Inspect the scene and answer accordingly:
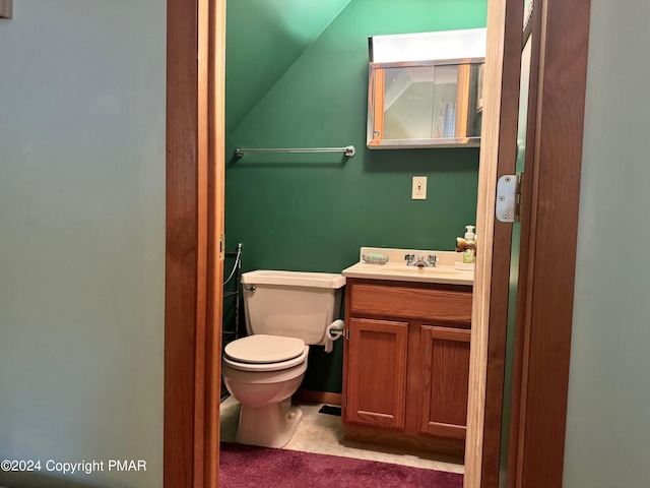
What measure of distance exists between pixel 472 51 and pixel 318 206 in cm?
116

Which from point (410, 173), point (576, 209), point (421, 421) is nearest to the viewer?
point (576, 209)

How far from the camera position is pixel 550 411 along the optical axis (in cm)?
64

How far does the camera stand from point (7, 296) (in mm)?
879

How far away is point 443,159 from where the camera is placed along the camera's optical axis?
2.18m

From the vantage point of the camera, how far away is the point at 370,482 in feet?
5.43

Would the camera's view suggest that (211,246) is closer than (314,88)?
Yes

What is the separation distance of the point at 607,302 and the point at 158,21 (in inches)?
36.8

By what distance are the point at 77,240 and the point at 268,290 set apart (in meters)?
1.39

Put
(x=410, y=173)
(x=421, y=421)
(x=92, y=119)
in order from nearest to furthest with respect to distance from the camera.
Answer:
1. (x=92, y=119)
2. (x=421, y=421)
3. (x=410, y=173)

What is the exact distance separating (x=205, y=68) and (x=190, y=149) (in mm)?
166

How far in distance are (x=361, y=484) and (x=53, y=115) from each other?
165cm

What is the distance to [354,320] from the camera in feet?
6.16

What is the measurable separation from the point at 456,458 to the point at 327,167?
165 centimetres

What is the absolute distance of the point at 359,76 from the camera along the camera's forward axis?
228cm

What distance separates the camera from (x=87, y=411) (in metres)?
0.85

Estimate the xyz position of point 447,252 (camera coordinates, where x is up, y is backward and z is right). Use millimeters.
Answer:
(-47, -2172, 668)

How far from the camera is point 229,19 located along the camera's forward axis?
1724 millimetres

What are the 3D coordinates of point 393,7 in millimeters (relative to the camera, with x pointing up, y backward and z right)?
(1301, -2193, 378)

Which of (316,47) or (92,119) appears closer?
(92,119)

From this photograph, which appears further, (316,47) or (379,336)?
(316,47)

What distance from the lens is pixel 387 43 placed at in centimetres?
216

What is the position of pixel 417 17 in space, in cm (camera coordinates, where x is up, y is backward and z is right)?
(123, -216, 50)
